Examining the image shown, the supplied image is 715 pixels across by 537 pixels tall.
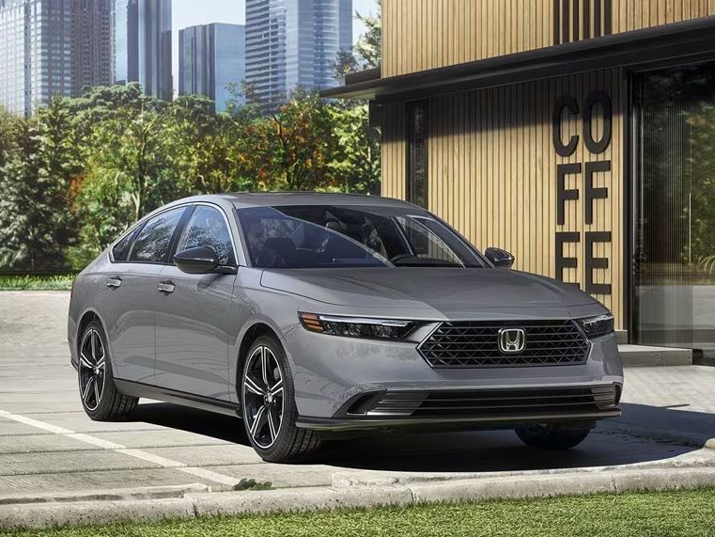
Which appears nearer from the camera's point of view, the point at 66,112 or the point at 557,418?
the point at 557,418

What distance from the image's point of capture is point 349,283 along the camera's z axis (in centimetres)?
859

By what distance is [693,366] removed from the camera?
16.5 meters

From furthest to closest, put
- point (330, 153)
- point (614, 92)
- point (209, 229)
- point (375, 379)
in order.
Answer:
point (330, 153), point (614, 92), point (209, 229), point (375, 379)

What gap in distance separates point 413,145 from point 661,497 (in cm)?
1491

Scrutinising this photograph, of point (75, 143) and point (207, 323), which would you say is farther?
point (75, 143)

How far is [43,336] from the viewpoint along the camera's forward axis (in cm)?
2380

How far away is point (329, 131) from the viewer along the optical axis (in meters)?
62.8

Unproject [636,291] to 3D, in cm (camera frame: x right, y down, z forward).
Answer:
(306, 25, 1751)

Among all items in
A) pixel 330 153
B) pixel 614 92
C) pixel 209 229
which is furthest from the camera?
pixel 330 153

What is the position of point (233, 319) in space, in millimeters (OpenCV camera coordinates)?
(-695, 284, 9008)

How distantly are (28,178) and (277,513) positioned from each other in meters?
62.9

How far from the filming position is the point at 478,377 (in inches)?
322

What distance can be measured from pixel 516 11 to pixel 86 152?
51.7m

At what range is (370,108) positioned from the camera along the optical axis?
74.1ft

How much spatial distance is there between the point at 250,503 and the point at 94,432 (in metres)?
3.97

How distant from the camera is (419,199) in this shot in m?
22.1

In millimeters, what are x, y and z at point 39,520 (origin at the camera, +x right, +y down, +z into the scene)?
(-1233, 978, 6265)

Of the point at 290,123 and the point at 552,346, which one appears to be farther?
the point at 290,123

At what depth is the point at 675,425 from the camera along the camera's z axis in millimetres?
10538

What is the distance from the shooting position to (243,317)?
29.1 ft

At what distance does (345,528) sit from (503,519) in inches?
27.1

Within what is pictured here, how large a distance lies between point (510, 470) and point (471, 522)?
1983 millimetres
